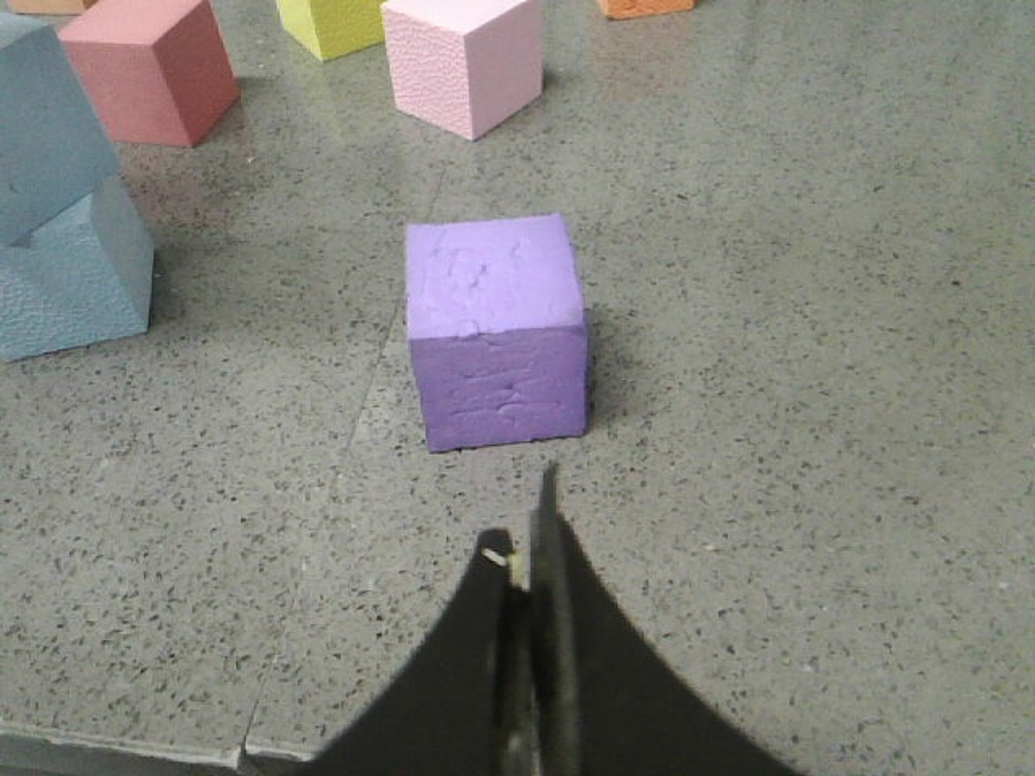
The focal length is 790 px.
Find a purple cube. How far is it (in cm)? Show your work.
Pixel: (494, 295)
Edges: (488, 222), (506, 441)
Apparent size = sqrt((506 - 488)^2 + (441 - 222)^2) = 220 px
Real size ≈ 8.0 cm
Distance from the camera = focal length * real size / apparent size = 790 * 8.0 / 220 = 28.7 cm
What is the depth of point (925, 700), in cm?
22.6
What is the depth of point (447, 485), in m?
0.284
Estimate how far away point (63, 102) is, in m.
0.296
